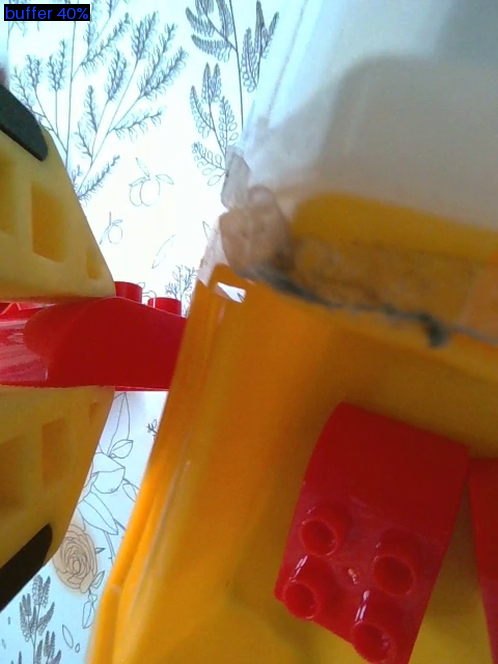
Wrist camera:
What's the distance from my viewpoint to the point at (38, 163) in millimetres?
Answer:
61
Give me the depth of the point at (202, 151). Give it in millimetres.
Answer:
129
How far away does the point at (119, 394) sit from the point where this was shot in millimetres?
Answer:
146
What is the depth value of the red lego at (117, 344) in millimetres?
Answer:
86
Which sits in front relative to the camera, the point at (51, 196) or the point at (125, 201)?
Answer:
point at (51, 196)
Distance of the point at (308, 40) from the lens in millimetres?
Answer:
113
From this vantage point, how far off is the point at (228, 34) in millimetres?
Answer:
123
